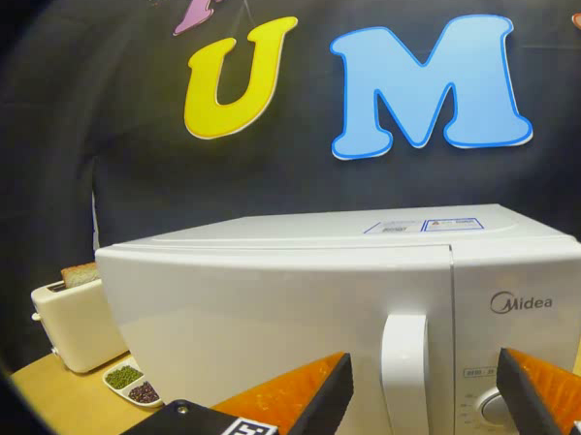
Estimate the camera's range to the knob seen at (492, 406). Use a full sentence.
The camera sees the knob seen at (492, 406) at a depth of 11.9 centimetres.
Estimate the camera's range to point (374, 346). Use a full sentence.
The camera sees point (374, 346) at a depth of 14.7 centimetres.
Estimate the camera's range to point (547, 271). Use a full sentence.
The camera sees point (547, 271) at a depth of 10.4 centimetres.
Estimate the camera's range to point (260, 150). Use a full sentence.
The camera sees point (260, 150) at a depth of 62.7 centimetres.
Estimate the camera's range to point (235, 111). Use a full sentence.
The camera sees point (235, 111) at a depth of 65.1 centimetres.
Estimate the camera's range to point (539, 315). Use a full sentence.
The camera sees point (539, 315) at a depth of 10.7 centimetres.
